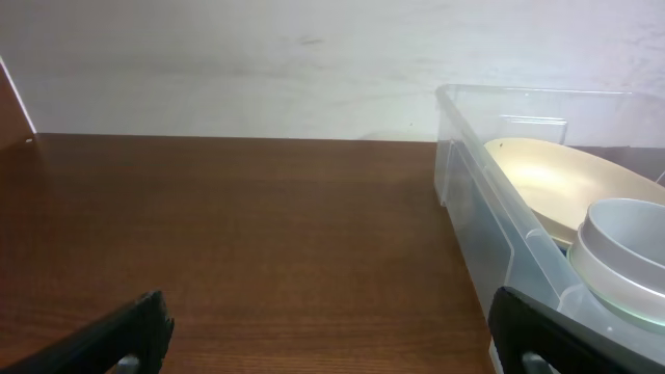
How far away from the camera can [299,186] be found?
1.592 ft

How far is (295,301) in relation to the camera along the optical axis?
0.310 m

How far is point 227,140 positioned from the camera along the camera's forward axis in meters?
0.620

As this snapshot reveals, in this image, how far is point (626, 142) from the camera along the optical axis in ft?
1.465

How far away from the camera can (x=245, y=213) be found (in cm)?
42.5

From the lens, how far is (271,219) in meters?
0.415

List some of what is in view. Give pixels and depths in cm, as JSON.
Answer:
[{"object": "cup", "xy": [623, 255], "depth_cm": 18.9}, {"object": "cream bowl", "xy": [562, 178], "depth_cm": 42.2}]

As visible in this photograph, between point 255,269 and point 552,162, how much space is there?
38.6cm

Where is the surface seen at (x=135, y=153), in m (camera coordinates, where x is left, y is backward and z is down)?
(0.335, -0.566, -0.058)

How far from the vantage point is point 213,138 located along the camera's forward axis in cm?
62.4

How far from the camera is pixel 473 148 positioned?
29.8 cm

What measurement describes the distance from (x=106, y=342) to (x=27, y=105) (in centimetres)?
77.0

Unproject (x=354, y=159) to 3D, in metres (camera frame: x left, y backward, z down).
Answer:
(-0.035, -0.562, -0.047)

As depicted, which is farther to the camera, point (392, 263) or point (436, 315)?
point (392, 263)

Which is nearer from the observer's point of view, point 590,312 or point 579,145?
point 590,312

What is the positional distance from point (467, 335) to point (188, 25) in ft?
1.904

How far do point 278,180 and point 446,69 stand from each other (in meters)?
0.336
